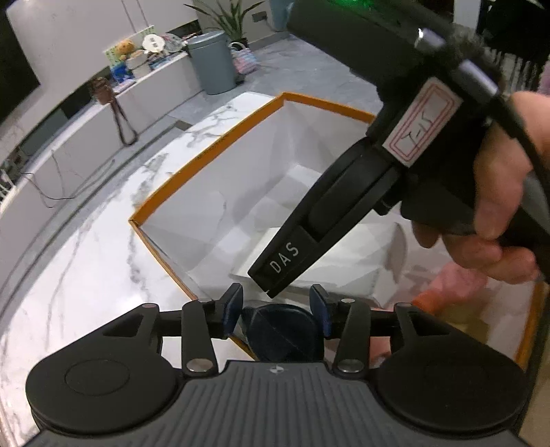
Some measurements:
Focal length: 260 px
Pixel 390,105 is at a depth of 0.074 m.
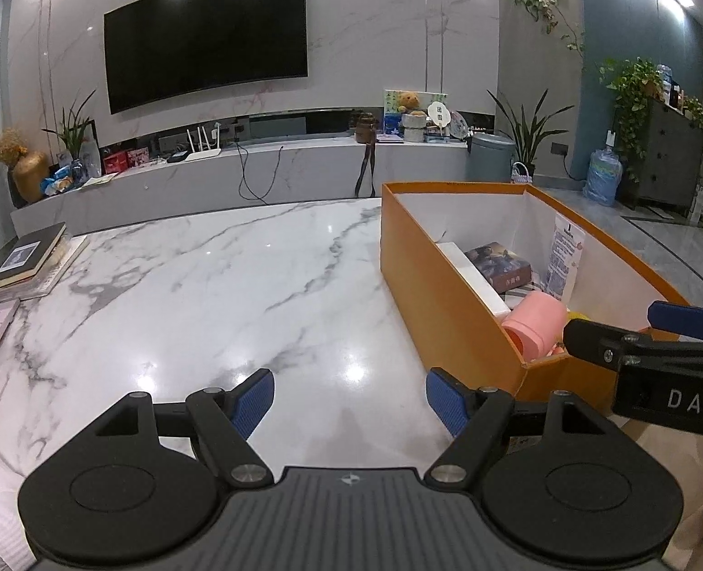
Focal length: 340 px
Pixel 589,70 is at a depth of 1.660 m.
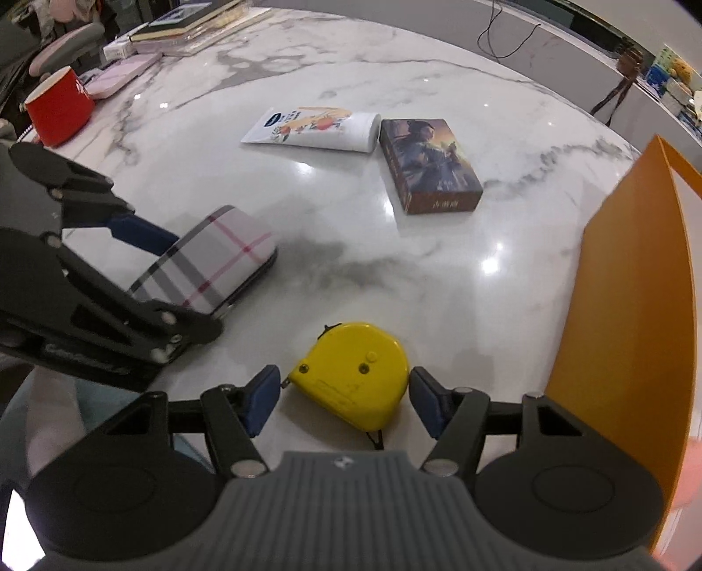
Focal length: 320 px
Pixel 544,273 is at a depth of 0.209 m.
